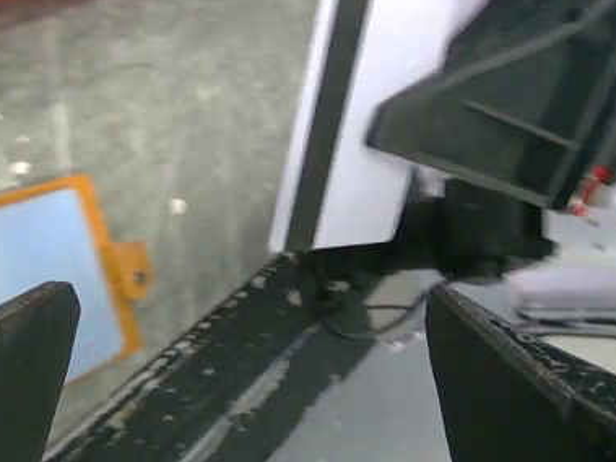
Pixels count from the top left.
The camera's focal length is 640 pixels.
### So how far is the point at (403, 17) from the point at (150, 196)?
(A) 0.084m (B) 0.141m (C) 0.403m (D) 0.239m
(D)

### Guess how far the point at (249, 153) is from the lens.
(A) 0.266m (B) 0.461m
(B)

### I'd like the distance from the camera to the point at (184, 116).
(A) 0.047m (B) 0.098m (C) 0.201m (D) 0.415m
(D)

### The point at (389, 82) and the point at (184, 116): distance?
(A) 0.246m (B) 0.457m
(A)

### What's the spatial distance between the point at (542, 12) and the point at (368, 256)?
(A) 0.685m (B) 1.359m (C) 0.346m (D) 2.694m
(C)

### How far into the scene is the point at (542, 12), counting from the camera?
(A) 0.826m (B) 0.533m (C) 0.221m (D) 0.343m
(C)

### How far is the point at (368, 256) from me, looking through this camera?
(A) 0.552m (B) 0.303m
(A)

